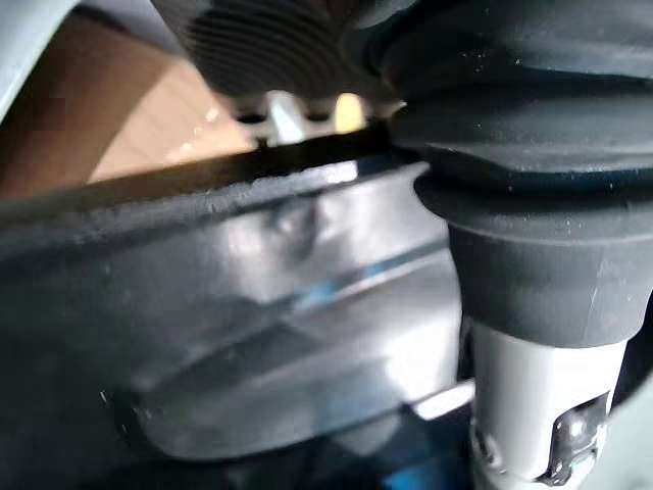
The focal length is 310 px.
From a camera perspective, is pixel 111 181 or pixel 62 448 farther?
pixel 62 448

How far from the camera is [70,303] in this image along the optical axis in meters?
0.102

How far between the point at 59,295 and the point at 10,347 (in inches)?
0.76

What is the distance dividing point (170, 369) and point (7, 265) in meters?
0.086

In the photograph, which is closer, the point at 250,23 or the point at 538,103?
the point at 538,103

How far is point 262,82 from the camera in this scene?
0.285 ft

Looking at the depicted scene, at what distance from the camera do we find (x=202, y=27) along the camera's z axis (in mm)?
68

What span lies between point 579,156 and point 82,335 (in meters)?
0.145

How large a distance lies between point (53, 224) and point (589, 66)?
0.106 metres

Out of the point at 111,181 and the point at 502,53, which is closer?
the point at 502,53

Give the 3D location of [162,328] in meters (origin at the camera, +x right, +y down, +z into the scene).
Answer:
(-0.071, 0.031, 0.126)

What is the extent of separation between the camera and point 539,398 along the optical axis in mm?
77

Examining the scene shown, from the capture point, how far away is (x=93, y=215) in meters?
0.069

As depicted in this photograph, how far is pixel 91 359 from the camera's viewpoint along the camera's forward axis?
11.4 cm

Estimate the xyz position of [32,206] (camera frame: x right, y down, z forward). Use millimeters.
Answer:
(-71, -11, 71)

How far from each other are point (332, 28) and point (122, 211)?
0.059 m

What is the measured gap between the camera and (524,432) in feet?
0.274

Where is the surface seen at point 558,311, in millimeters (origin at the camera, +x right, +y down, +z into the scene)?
(44, 12, 61)

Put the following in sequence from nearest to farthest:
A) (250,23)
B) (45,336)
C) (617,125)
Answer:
1. (617,125)
2. (250,23)
3. (45,336)

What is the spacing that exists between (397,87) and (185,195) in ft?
0.169

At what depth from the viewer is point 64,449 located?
12.6 cm

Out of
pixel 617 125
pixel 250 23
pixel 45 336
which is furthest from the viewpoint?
pixel 45 336

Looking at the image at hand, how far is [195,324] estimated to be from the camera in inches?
5.67
